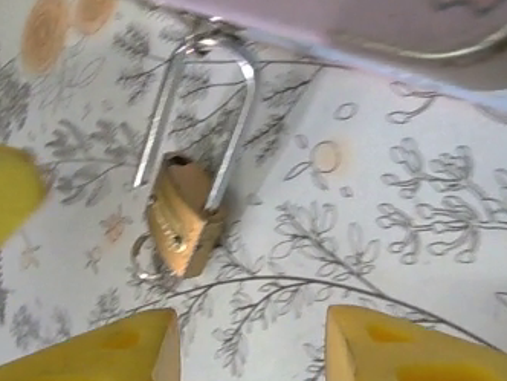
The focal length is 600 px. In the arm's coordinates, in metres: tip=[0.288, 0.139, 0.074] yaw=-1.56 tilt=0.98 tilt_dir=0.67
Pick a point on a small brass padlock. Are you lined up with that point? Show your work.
Small brass padlock: pixel (185, 208)
Going straight down, the gripper lands at: (432, 316)
Offset right in the picture ≈ -0.068 m
Offset up in the picture ≈ 0.030 m
Picture right, in the arm's axes = (cos(yaw), sin(yaw)) = (cos(-1.56), sin(-1.56)) = (0.011, -1.000)
Picture up, in the arm's axes = (-sin(yaw), cos(yaw)) = (1.000, 0.011)
Move = offset right × picture right + offset up × picture up = -0.068 × (0.011, -1.000) + 0.030 × (1.000, 0.011) = (0.029, 0.068) m
Goal = tip + move = (0.288, 0.139) + (0.029, 0.068) = (0.317, 0.207) m
Distance to move = √(0.029² + 0.068²) = 0.074 m
Lined up (within 0.02 m)? 0.074 ≥ 0.02, so no
